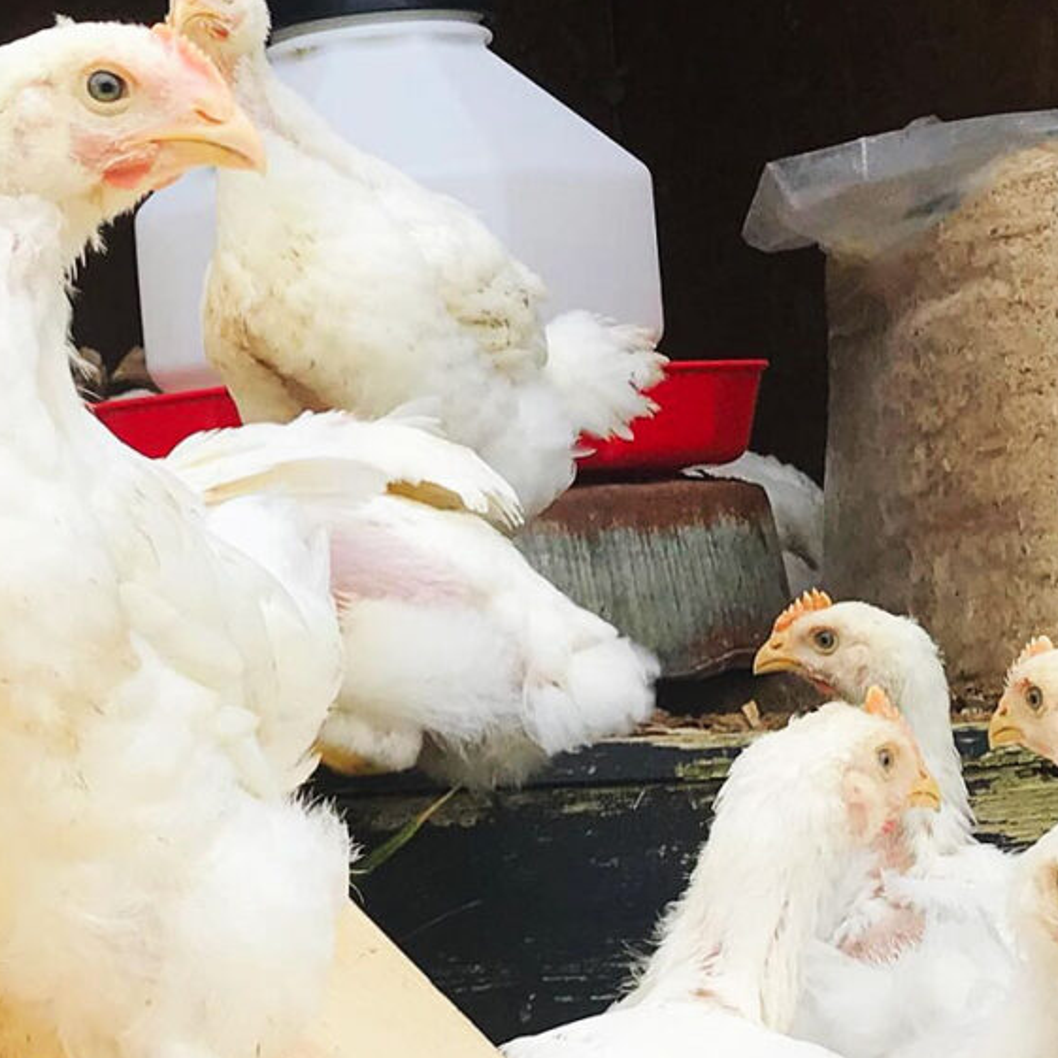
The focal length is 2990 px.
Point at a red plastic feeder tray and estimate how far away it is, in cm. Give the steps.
Location: (649, 447)
Edge pixels: (100, 419), (749, 419)
Size in the image = 749 − 100 = 649 px
Physical size ≈ 33.7 cm
Distance = focal length × physical size ÷ size in the image = 2990 × 33.7 ÷ 649 = 155.3 cm
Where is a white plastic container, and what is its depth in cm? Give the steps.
Location: (442, 149)
Edge pixels: (140, 210), (638, 161)
Size in the image = √((638 − 140)² + (210 − 161)²) = 500 px
Physical size ≈ 25.7 cm
Distance = focal length × physical size ÷ size in the image = 2990 × 25.7 ÷ 500 = 153.7 cm
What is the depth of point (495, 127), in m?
1.530
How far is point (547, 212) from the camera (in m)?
1.530
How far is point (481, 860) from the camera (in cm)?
137.5
